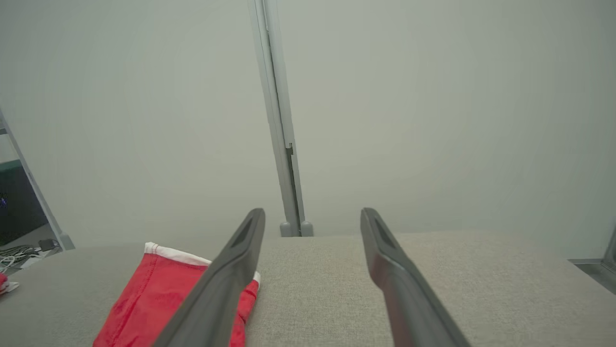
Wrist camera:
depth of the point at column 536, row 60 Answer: 0.540 meters.
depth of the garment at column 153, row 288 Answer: 0.273 meters.
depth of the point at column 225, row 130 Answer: 0.703 meters.
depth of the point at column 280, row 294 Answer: 0.315 meters.
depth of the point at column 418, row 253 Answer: 0.375 meters.
